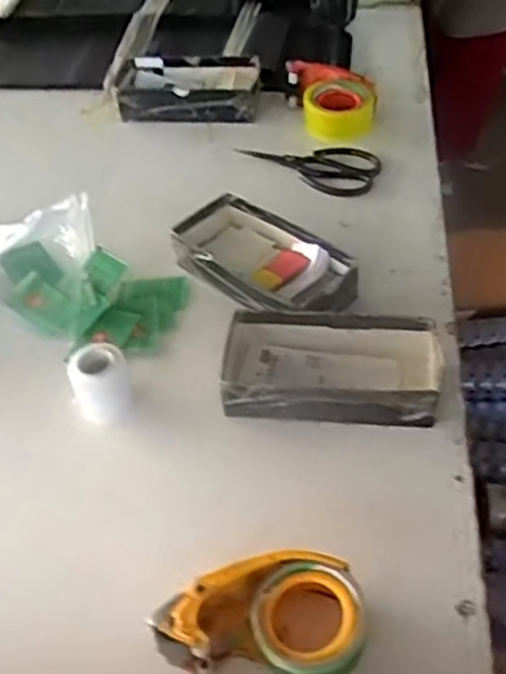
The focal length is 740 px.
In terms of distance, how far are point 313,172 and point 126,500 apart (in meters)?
0.578

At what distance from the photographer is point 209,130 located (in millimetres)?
1183

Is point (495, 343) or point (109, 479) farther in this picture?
point (495, 343)

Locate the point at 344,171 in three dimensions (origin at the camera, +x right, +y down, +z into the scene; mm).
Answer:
(135, -243, 1076)

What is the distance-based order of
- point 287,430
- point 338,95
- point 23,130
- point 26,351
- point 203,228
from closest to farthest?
point 287,430 → point 26,351 → point 203,228 → point 338,95 → point 23,130

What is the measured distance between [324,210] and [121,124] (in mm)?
402

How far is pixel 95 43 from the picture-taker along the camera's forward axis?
4.660 ft

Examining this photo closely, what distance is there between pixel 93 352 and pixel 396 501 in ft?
1.090

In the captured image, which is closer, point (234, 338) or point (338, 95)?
point (234, 338)

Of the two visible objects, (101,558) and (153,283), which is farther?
(153,283)

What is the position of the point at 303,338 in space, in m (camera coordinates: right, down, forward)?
(0.056, 0.001, 0.815)

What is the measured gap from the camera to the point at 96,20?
1.508 m

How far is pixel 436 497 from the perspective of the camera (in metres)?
0.683

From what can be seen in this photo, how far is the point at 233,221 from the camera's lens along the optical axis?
96.6 centimetres

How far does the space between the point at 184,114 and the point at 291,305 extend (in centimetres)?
54.6

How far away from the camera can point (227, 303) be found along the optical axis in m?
0.891

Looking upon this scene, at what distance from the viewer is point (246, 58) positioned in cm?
123.6

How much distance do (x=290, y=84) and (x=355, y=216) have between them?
0.329 metres

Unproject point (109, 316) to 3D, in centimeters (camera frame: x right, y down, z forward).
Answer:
(-16.9, -2.5, 87.6)

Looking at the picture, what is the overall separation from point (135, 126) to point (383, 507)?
0.793 meters

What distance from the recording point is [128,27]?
1.531 m

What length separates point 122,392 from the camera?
0.761 metres

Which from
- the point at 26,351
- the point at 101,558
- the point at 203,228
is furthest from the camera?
the point at 203,228
